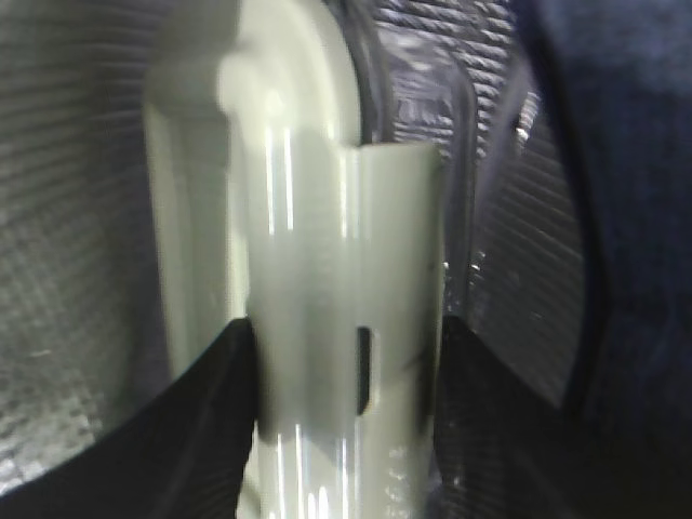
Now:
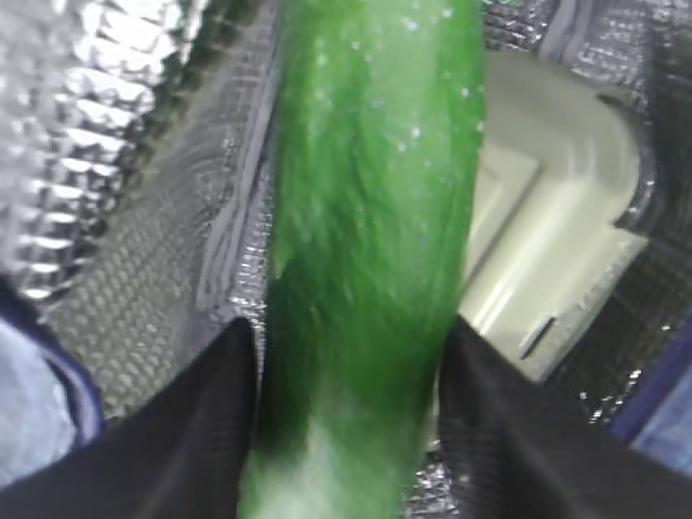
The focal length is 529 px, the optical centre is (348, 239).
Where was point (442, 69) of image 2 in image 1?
out of view
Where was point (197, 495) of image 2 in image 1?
on the gripper
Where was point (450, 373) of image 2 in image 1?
on the gripper
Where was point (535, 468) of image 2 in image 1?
on the gripper
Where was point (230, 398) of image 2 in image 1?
on the gripper
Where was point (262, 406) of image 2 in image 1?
on the gripper
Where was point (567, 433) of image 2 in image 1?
on the gripper
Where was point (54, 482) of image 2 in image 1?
on the gripper
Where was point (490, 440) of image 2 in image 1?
on the gripper
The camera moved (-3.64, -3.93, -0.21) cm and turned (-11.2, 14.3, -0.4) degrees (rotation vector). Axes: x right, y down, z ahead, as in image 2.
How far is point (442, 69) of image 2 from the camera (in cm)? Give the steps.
Match in image 1: out of view, so can't triangulate
Estimated depth ≈ 8.0 cm
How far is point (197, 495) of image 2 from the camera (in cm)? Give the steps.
Match in image 1: it moves with the camera, so can't triangulate
Estimated depth ≈ 6.2 cm
